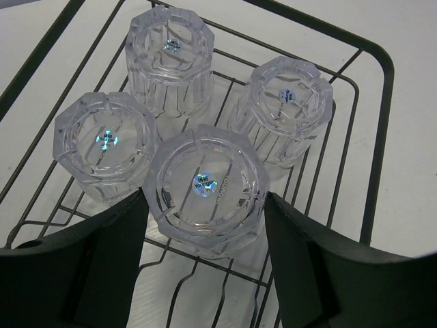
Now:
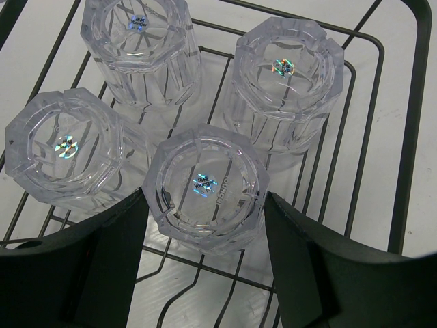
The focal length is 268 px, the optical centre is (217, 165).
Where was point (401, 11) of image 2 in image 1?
[370, 62]
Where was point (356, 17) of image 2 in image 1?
[337, 61]
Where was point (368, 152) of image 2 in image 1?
[342, 172]
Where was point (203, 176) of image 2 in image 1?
moved
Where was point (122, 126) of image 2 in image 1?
[155, 127]
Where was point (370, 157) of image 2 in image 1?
[343, 176]
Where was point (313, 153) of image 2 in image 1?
[297, 169]
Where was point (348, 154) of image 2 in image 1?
[326, 172]
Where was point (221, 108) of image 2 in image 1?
[222, 124]
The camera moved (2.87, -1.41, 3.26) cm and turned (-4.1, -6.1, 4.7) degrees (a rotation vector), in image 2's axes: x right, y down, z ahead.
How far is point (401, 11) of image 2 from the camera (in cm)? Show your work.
Match in image 1: (370, 62)
Lens distortion: small
With the camera's turn undone = (370, 62) rotated by (4.1, 6.1, -4.7) degrees = (406, 16)
Shift in x = 406 - 401 = 5 px, too small to triangulate
Estimated depth ≈ 28.9 cm
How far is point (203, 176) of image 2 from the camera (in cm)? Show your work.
Match in image 1: it moved, so can't triangulate
Estimated depth ≈ 14.1 cm
